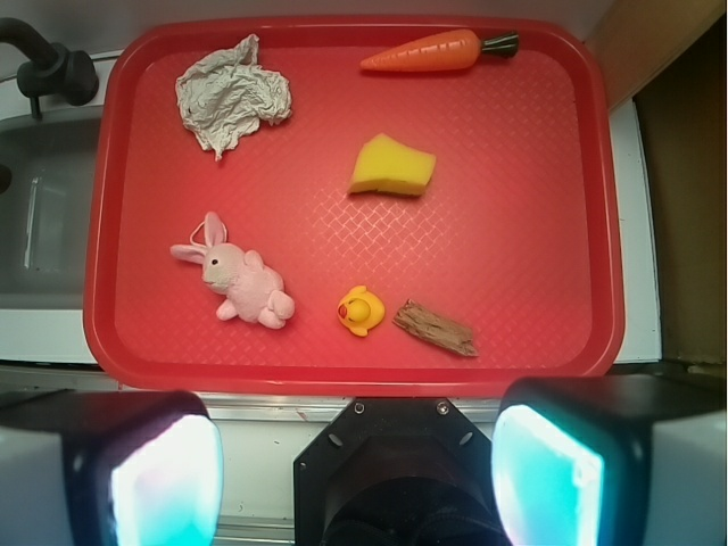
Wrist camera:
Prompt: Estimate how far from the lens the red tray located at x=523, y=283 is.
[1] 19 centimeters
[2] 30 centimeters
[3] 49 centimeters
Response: 2

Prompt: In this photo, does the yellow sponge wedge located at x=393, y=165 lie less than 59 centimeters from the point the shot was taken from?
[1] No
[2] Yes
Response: 2

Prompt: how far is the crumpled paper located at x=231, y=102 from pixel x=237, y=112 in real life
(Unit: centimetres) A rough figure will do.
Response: 1 centimeter

